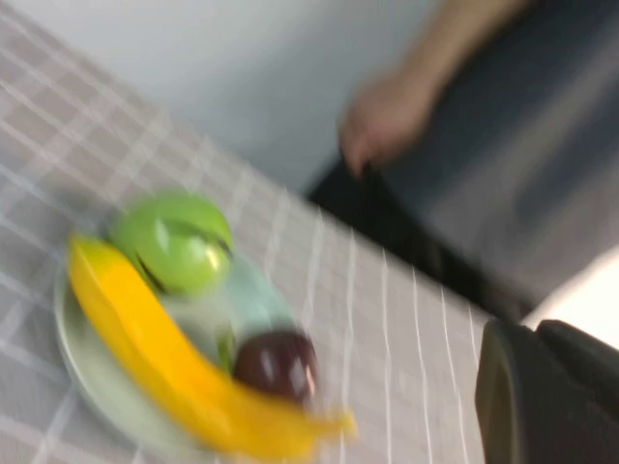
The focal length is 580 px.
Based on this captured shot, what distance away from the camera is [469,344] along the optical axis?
700 millimetres

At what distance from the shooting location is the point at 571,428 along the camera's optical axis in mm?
72

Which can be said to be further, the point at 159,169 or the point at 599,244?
the point at 599,244

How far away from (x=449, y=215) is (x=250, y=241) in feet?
0.91

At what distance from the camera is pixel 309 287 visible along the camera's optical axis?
0.55m

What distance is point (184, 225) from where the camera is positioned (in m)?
0.37

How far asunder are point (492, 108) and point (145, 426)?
0.48 m

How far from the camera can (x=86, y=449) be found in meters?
0.32

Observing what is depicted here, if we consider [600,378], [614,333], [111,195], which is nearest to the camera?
[600,378]

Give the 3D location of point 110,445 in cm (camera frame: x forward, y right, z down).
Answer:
(32.8, -10.9, 11.5)

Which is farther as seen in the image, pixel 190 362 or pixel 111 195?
pixel 111 195

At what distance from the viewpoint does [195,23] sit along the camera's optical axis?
2.354ft

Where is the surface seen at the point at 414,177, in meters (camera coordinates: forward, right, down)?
(0.685, 0.127, -0.073)

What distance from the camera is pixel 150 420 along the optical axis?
1.153ft

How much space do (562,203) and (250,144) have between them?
0.41 metres

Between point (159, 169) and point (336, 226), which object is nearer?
point (159, 169)

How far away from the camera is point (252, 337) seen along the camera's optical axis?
15.59 inches

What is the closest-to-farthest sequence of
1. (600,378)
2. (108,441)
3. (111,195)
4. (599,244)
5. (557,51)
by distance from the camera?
(600,378) → (108,441) → (111,195) → (557,51) → (599,244)

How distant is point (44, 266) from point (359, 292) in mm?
326

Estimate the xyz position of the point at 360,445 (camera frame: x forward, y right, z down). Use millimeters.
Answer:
(466, 43, 163)

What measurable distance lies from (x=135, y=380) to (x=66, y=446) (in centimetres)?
4.8

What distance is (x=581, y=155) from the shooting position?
64.1 cm
